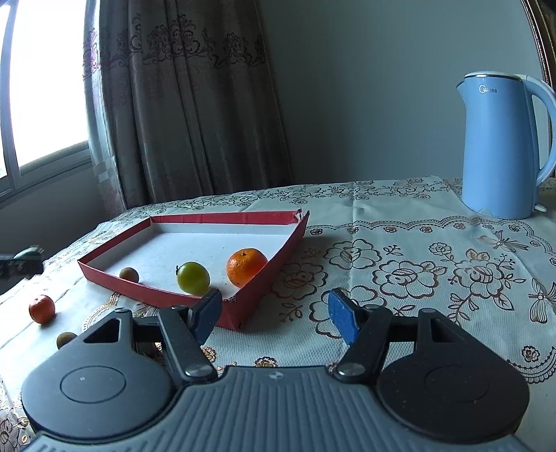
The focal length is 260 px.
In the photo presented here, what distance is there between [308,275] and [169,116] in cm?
84.2

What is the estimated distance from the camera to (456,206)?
35.5 cm

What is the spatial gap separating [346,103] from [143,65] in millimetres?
840

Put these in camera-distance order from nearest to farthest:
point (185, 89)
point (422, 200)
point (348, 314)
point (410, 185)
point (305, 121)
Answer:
point (348, 314)
point (422, 200)
point (410, 185)
point (185, 89)
point (305, 121)

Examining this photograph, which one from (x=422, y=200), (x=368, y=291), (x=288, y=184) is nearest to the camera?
(x=368, y=291)

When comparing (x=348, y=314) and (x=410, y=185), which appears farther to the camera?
(x=410, y=185)

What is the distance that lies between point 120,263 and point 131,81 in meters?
0.687

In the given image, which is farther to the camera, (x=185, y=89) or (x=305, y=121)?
(x=305, y=121)

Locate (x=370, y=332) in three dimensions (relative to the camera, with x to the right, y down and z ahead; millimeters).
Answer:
(30, 32, 75)

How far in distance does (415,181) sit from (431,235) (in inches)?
10.51

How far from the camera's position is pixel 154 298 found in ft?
0.786

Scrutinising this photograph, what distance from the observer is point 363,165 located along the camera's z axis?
3.583 feet

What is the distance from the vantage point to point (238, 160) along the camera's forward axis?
113.7cm

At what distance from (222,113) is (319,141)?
0.471 m

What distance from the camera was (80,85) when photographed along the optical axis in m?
0.705

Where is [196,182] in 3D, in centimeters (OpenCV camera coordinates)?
(-30.5, -19.3, 95.9)

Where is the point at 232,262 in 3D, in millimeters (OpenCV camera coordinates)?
(-44, 30, 260)

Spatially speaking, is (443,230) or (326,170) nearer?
(443,230)

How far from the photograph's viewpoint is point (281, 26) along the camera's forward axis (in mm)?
1009

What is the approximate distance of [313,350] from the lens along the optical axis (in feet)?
0.585

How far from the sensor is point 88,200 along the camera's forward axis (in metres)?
0.818

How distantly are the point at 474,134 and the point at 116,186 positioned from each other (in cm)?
97.7

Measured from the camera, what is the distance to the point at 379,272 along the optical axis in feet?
0.821
